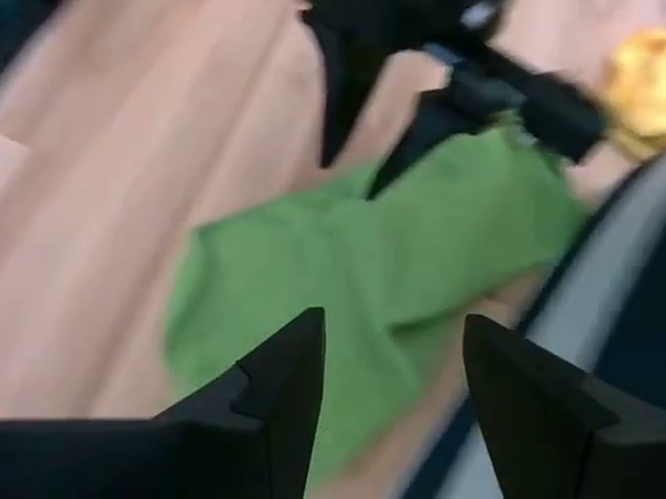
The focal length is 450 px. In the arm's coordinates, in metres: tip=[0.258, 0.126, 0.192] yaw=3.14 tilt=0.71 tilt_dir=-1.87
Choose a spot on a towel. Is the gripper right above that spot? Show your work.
Towel: pixel (368, 277)
Going straight down, the gripper lands at: (298, 370)
Offset right in the picture ~ 0.047 m
Offset up in the picture ~ 0.065 m
Picture right, in the arm's axes = (cos(yaw), sin(yaw)) = (cos(3.14), sin(3.14)) = (-1.000, 0.002)
Picture up, in the arm's axes = (-sin(yaw), cos(yaw)) = (-0.002, -1.000)
Move = offset right * picture right + offset up * picture up = 0.047 * (-1.000, 0.002) + 0.065 * (-0.002, -1.000) = (-0.047, -0.065) m
Goal = tip + move = (0.258, 0.126) + (-0.047, -0.065) = (0.211, 0.061) m
Distance to move = sqrt((-0.047)**2 + (-0.065)**2) = 0.080 m
Lined up (within 0.02 m)? 0.080 >= 0.02, so no
